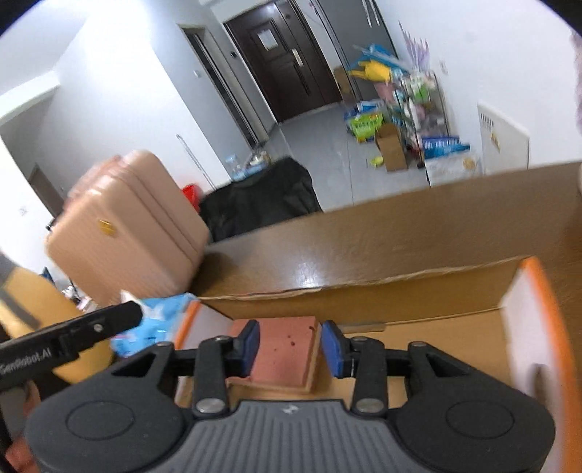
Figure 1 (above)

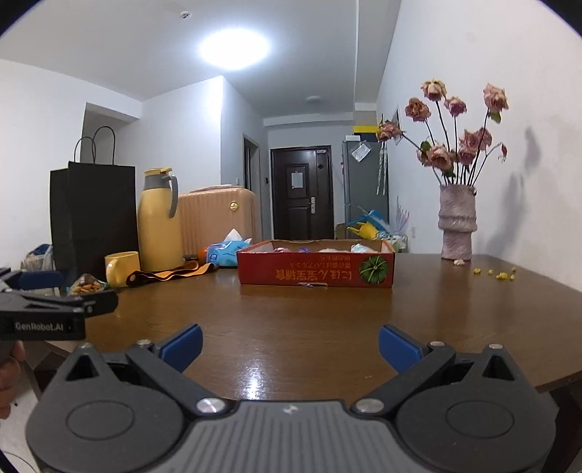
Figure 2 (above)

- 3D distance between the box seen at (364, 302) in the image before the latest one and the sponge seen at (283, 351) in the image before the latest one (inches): 3
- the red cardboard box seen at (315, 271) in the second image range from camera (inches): 21
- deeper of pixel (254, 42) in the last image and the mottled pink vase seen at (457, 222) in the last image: pixel (254, 42) in the last image
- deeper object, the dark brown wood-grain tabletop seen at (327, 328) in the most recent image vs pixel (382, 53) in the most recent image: pixel (382, 53) in the most recent image
